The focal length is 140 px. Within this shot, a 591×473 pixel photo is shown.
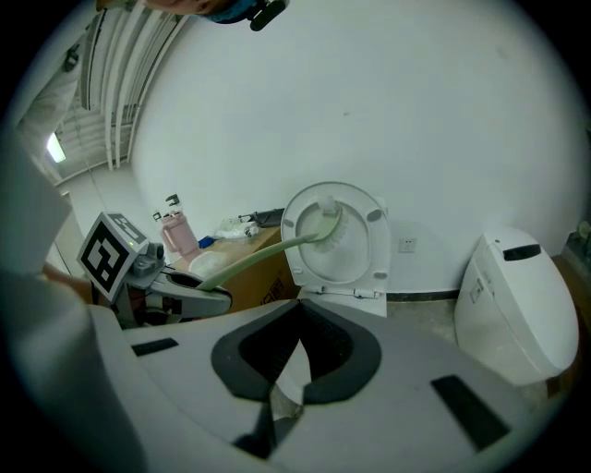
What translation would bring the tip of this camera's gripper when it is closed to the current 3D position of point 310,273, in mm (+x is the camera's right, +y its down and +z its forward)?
(55, 105, 419)

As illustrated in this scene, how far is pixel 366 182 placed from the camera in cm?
53.0

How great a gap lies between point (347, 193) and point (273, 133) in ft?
1.61

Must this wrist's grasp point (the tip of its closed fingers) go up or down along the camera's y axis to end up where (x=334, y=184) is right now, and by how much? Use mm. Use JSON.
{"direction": "up", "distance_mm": 188}

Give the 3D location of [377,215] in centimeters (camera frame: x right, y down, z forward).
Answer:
(21.1, -4.7, 34.3)

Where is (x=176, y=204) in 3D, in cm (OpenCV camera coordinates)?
(-137.5, -32.4, 126.6)

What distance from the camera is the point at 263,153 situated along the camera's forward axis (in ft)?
2.10

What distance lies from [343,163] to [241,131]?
22.25 inches

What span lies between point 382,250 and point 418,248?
0.39 meters

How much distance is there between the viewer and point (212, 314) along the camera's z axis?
0.488 ft

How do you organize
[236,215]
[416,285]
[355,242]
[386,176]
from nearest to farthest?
[355,242], [386,176], [416,285], [236,215]

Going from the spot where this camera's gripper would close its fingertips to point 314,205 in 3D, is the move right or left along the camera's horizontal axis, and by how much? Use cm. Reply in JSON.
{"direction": "right", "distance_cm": 5.5}

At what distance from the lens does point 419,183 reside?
1.441 feet

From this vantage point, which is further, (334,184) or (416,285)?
(416,285)

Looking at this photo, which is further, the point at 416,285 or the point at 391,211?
the point at 416,285

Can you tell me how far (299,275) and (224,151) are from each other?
0.83 m

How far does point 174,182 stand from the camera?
3.653ft

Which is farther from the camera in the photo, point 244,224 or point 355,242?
point 244,224

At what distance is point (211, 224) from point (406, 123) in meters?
1.43

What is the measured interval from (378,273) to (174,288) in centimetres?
49.2

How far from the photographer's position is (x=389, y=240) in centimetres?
35.4

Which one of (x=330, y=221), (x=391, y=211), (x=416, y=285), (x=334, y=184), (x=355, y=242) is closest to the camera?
(x=330, y=221)

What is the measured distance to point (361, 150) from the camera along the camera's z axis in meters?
0.48

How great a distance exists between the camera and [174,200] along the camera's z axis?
127.2 cm

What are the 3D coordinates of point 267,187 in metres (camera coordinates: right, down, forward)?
(-0.168, -0.249, 0.722)

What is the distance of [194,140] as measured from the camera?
0.77 metres

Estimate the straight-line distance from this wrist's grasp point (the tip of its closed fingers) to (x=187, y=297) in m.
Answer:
0.12
